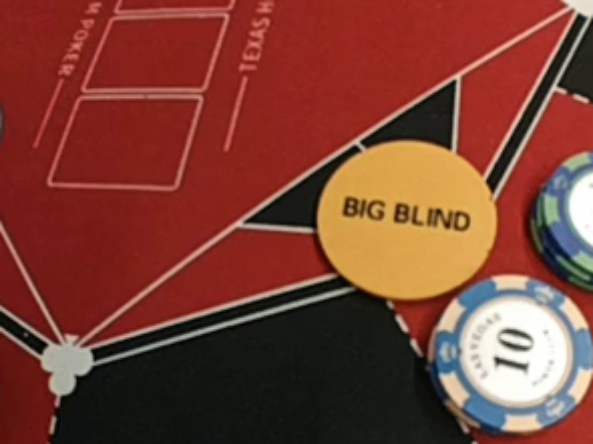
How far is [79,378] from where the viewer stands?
17.7cm

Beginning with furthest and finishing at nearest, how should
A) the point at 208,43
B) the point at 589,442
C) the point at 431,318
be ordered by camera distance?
1. the point at 208,43
2. the point at 431,318
3. the point at 589,442

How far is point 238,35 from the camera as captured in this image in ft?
0.744

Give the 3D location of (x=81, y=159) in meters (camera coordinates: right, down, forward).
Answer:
(-0.069, -0.021, 0.212)

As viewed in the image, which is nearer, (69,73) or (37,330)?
(37,330)

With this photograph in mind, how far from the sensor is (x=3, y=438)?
0.172m

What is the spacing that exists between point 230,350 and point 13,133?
0.378 ft

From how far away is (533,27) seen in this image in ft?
0.700

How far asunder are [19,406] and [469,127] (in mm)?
154

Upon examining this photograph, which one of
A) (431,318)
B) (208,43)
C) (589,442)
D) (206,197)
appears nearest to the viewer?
(589,442)

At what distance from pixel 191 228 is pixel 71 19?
0.365 ft

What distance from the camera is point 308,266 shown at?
183 mm

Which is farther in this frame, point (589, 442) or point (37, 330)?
point (37, 330)

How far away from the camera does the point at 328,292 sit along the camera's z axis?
17.8 cm

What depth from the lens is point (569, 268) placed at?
165mm

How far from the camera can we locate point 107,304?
18.7 cm

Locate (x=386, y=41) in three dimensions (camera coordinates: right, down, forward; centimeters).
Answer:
(2.9, -6.0, 21.7)

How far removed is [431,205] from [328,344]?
4.7cm

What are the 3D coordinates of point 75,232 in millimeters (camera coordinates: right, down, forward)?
(-67, 2, 199)

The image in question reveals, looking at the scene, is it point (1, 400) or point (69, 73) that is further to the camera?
point (69, 73)

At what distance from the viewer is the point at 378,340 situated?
0.170 metres

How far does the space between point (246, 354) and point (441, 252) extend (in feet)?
0.190

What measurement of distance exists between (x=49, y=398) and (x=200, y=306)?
5.0 cm
